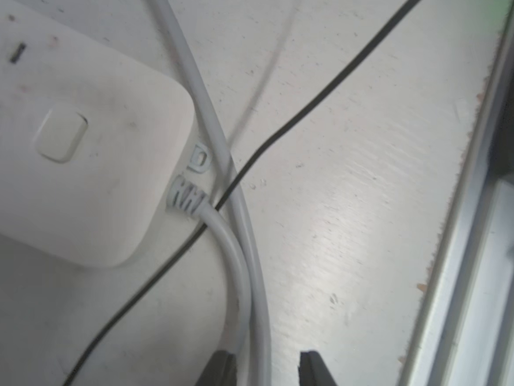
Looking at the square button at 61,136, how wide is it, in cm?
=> 1.4 cm.
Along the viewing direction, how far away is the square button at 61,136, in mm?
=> 105 mm.
